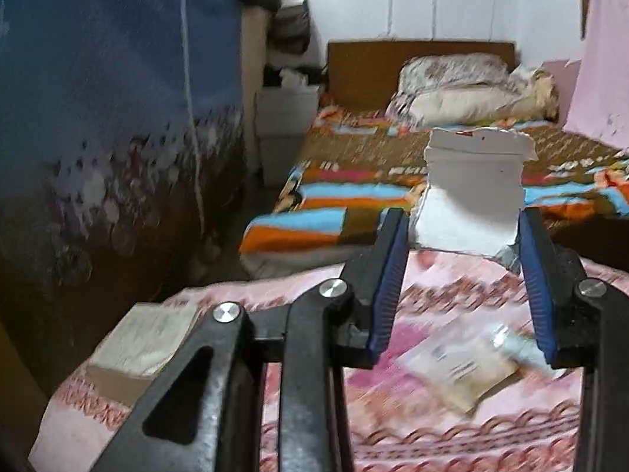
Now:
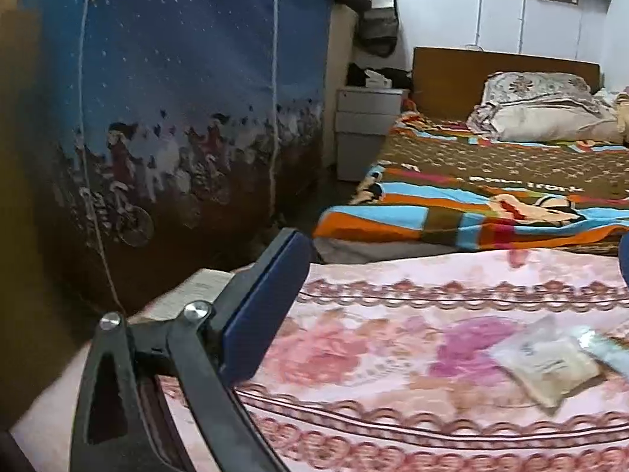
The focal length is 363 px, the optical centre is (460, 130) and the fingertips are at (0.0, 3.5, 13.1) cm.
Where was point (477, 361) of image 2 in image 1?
[391, 369]
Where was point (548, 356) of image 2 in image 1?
[460, 359]
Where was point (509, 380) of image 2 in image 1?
[423, 387]
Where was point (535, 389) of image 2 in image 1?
[450, 394]
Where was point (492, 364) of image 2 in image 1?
[404, 371]
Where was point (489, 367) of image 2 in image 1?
[402, 375]
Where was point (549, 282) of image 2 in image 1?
[459, 280]
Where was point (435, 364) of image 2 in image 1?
[352, 376]
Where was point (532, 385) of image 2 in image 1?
[446, 390]
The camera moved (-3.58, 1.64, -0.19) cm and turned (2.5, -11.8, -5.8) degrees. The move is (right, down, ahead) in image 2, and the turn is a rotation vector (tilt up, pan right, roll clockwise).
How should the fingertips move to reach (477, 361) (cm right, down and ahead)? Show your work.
Same point in image 1: (391, 369)
Lens distortion: too large to triangulate
Estimated depth ≈ 23.3 cm
Right of the camera ≈ 1.3 cm
Down from the camera ≈ 17.4 cm
From the fingertips = (right, down, depth) - fingertips = (1.3, 17.4, 23.3) - (0.0, 3.5, 13.1) = (1.3, 13.9, 10.2) cm
Between the fingers? no
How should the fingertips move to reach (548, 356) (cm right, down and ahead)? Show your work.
Same point in image 1: (460, 359)
Lens distortion: too large to triangulate
Estimated depth ≈ 22.2 cm
Right of the camera ≈ 6.5 cm
Down from the camera ≈ 16.5 cm
From the fingertips = (right, down, depth) - fingertips = (6.5, 16.5, 22.2) - (0.0, 3.5, 13.1) = (6.5, 13.0, 9.1) cm
Between the fingers? no
